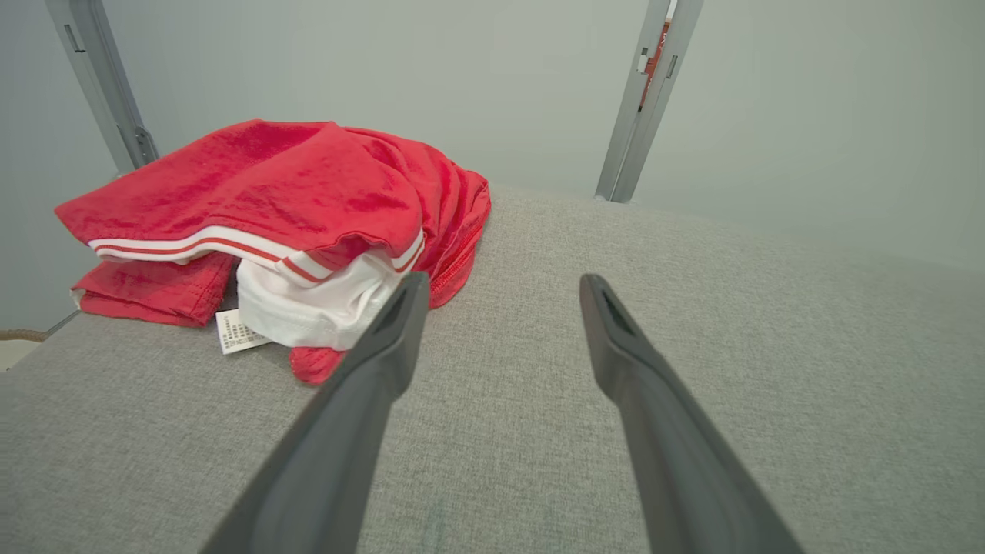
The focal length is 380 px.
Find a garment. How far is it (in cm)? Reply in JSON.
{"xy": [292, 200], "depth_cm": 22.6}
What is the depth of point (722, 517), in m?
0.052
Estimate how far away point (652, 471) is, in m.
0.063
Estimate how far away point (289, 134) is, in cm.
27.3
